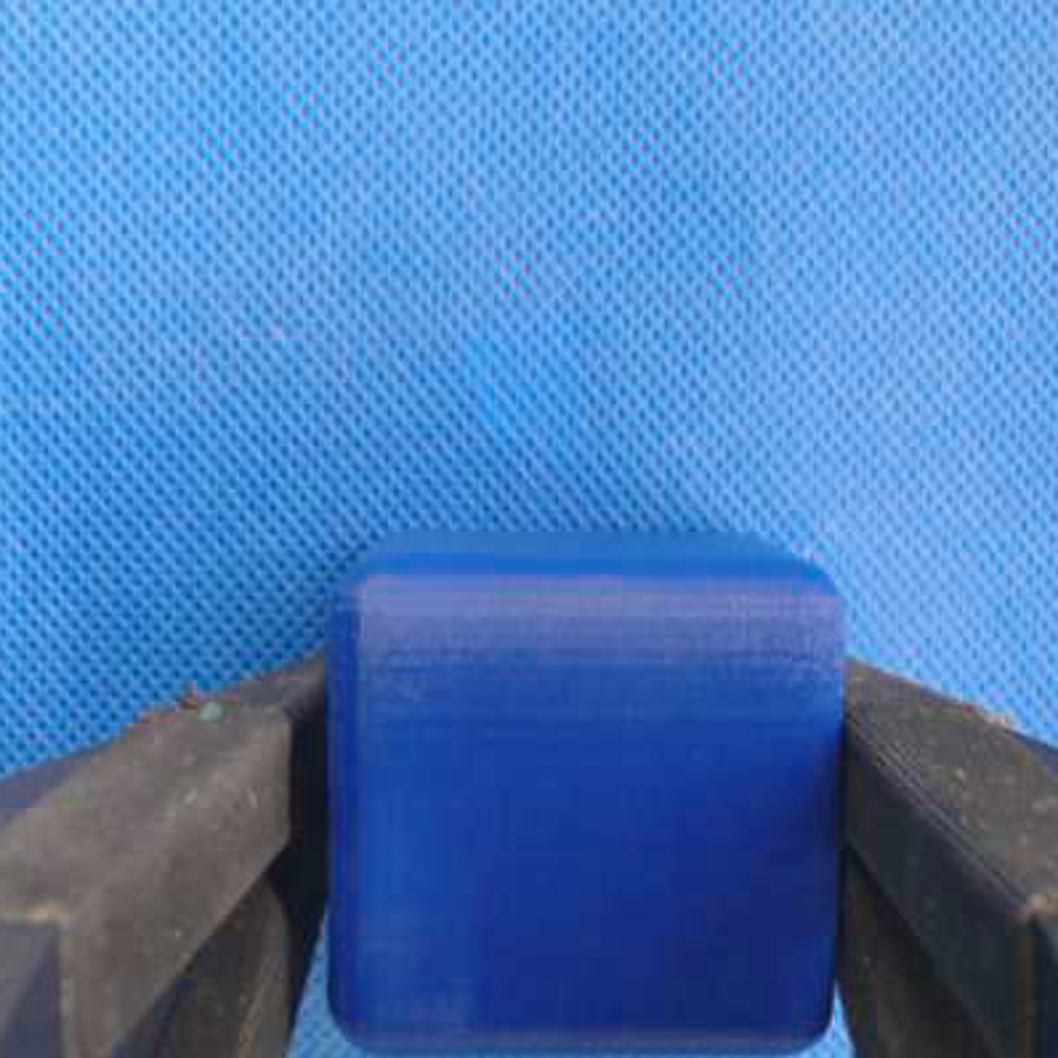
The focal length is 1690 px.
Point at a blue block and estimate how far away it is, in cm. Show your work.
Position in the image: (588, 724)
Opposite edges: (330, 793), (836, 793)
Size in pixels = 836 - 330 = 506 px
True size ≈ 4.1 cm
Distance = focal length * true size / size in pixels = 1690 * 4.1 / 506 = 13.7 cm
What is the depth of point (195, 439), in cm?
16.6
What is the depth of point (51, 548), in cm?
16.7
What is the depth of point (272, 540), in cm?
16.8
